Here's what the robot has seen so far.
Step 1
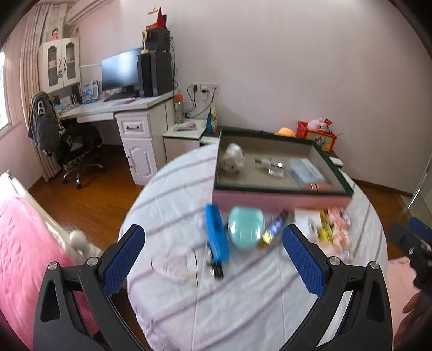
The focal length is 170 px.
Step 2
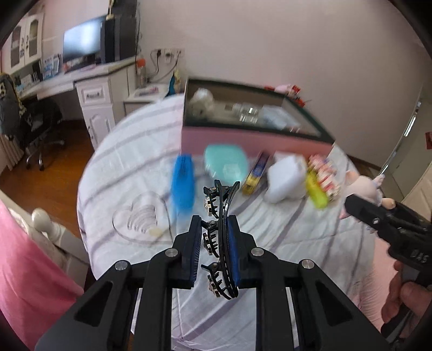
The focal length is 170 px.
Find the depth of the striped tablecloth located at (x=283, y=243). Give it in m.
0.163 m
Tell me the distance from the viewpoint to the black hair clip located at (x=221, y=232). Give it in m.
0.104 m
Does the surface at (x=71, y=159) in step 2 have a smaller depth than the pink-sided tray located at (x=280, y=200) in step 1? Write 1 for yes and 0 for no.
0
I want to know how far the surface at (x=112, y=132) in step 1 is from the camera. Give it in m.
1.800 m
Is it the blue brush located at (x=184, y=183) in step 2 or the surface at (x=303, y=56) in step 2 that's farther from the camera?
the surface at (x=303, y=56) in step 2
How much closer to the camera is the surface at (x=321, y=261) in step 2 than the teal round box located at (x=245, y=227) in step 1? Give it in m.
0.072 m
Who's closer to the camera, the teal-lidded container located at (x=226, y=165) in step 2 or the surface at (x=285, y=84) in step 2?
the teal-lidded container located at (x=226, y=165) in step 2
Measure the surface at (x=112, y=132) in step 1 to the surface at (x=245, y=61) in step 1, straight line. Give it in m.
1.739 m
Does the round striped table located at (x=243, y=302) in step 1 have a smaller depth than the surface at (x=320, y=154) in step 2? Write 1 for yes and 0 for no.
1
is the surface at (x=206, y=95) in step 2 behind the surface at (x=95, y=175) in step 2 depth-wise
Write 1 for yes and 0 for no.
1
